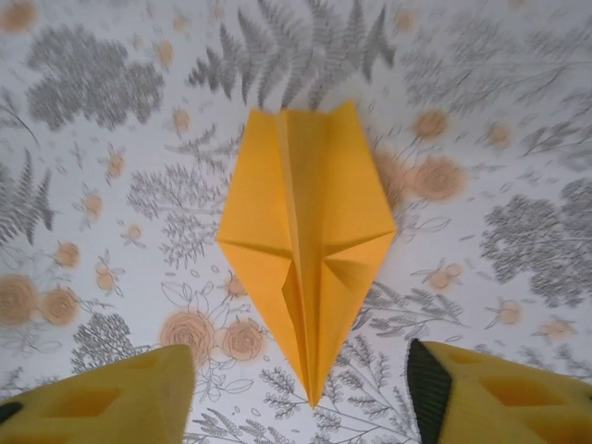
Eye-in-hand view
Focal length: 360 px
**What is the distance between the camera and the spot at (279, 17)?
A. 0.970 m
B. 0.515 m
C. 0.274 m**
C.

**Estimate how far from the lens the paper plane at pixel (309, 240) is.
A. 0.463 m
B. 0.234 m**
B.

**How far does the spot at (453, 42) lie from the point of view of this shot?
A. 0.392 m
B. 0.608 m
C. 0.164 m
D. 0.253 m**
D.

**Tell me how far into the scene the spot at (555, 116) sits, measured from the camera.
A. 0.239 m
B. 0.394 m**
A.

**The spot at (236, 303) is how far from the camera?
A. 1.957 m
B. 0.256 m
C. 0.993 m
D. 0.504 m**
B.

**What's the range from the camera to the spot at (334, 369)?
A. 0.464 m
B. 0.241 m
C. 0.891 m**
B.

**How far does the camera sit from the spot at (551, 190)?
A. 0.142 m
B. 0.235 m**
B.

